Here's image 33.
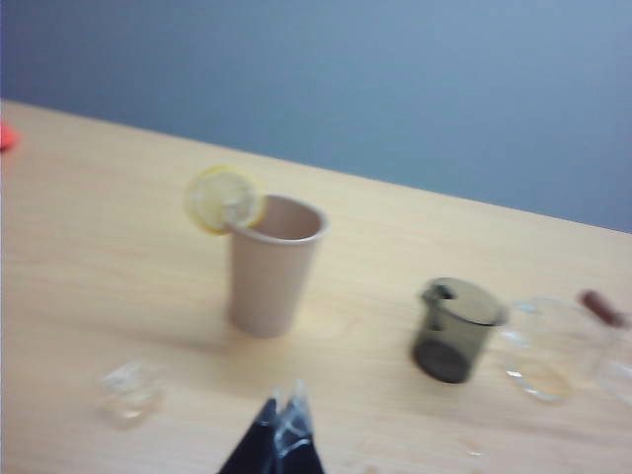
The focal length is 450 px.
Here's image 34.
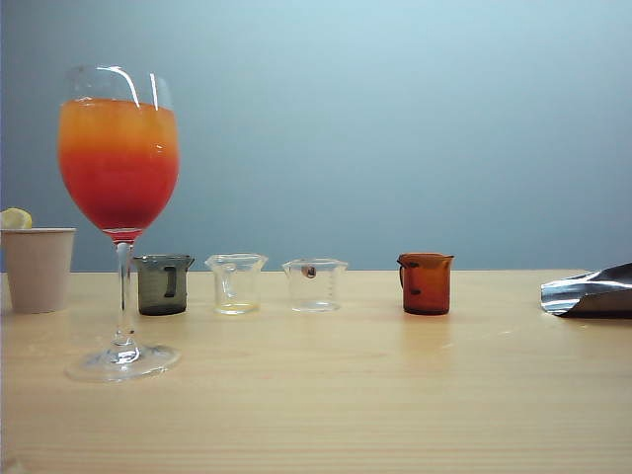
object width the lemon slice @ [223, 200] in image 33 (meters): 0.052
